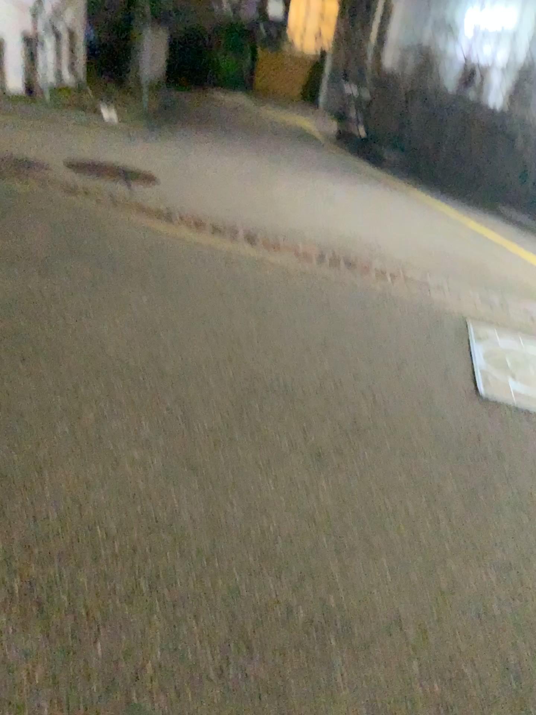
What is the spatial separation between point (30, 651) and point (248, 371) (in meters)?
1.87

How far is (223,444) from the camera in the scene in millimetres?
2633

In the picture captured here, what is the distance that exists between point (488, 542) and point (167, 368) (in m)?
1.73

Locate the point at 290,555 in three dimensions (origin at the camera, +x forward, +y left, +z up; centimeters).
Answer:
(211, -8, -74)

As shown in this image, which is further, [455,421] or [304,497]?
[455,421]

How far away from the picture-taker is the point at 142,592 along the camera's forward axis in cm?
185

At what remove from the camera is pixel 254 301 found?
418 cm

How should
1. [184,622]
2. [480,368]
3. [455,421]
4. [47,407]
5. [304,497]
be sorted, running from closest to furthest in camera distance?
[184,622]
[304,497]
[47,407]
[455,421]
[480,368]

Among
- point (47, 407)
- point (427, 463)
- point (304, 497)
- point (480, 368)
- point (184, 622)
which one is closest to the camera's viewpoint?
point (184, 622)

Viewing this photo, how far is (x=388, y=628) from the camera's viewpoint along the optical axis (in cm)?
192

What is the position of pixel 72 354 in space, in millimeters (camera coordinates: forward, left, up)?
(3043, 999, -25)

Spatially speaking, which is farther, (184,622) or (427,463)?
(427,463)

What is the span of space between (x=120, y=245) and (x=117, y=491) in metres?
2.84

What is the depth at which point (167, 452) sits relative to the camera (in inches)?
98.4

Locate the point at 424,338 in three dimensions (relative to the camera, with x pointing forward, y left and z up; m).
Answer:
(4.15, -1.10, 0.08)

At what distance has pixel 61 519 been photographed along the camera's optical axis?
2051 mm

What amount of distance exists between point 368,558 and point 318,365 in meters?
1.48

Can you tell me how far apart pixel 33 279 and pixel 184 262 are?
1202 mm

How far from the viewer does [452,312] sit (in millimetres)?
4703

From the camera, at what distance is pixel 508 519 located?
8.31 ft

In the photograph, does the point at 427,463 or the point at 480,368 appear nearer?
the point at 427,463

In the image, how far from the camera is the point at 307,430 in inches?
113

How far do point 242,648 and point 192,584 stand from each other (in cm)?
27
